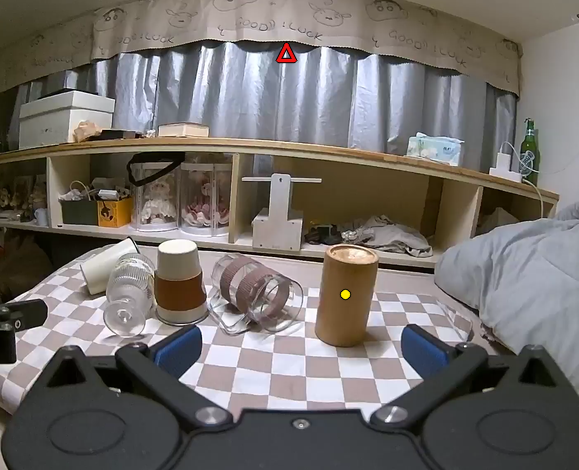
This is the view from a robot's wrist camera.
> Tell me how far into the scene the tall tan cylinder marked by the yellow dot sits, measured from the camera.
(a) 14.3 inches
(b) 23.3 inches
a
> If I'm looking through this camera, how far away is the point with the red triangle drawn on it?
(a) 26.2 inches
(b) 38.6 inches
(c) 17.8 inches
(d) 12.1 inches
b
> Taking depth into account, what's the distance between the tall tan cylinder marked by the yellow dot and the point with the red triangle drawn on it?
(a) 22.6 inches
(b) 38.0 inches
b
